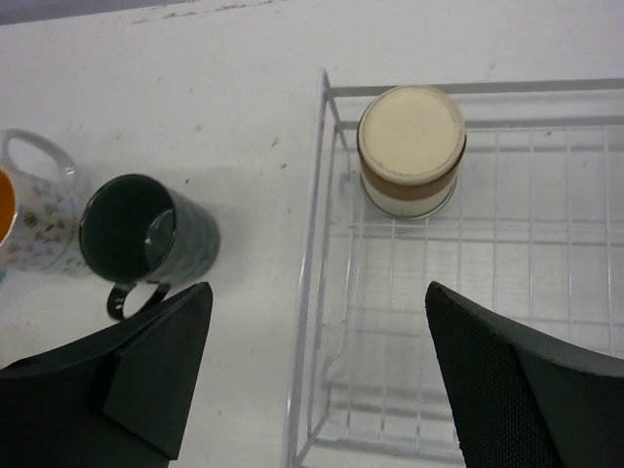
The gap between the jaw tips and the smooth round beige-brown cup @ (410, 129) is about 134 millimeters.
The side-to-side move that centers the gripper on the white patterned cup @ (40, 209) is 229 millimeters left.
Distance from the claw tips to the black cup @ (143, 233) is estimated at 291 millimeters.
The white patterned cup @ (40, 209) lies ahead of the gripper tips, along the gripper axis, by 137 millimeters.
